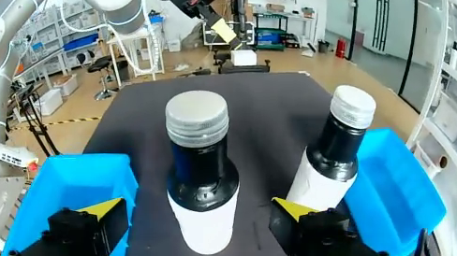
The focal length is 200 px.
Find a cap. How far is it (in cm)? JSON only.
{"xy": [196, 114], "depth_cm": 11.3}
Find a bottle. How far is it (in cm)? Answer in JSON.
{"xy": [327, 171], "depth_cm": 15.0}
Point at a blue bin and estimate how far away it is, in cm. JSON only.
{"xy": [75, 182], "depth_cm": 29.4}
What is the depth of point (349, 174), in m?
0.141
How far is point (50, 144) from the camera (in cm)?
107.6
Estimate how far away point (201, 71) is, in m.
2.712
